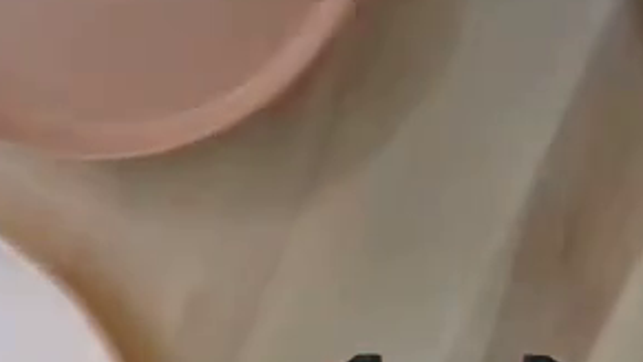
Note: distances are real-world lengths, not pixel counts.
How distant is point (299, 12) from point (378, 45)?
28 millimetres

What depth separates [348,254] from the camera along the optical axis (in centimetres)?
24.2

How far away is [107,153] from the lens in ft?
0.79

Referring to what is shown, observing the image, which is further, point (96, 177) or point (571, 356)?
point (96, 177)

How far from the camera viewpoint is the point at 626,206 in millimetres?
228

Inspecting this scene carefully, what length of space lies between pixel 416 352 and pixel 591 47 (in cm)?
11.6

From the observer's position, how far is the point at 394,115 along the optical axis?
0.783 feet

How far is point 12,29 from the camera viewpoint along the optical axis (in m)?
0.26

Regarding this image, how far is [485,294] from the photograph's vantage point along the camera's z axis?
0.23 meters

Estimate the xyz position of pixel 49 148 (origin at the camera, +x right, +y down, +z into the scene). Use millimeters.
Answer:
(-86, -9, 241)

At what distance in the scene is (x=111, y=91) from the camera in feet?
0.83

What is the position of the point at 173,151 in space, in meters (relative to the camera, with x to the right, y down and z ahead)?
(-0.049, -0.009, 0.250)

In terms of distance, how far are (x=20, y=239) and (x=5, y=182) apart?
20 millimetres

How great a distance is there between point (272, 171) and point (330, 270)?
39 mm

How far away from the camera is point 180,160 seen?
0.25 m

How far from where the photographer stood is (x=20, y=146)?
0.24 metres

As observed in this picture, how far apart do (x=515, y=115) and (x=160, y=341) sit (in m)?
0.14

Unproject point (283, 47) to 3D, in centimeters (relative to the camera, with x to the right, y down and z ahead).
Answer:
(-1.1, -4.3, 24.3)

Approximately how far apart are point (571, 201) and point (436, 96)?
0.06m

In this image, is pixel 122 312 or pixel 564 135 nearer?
pixel 564 135
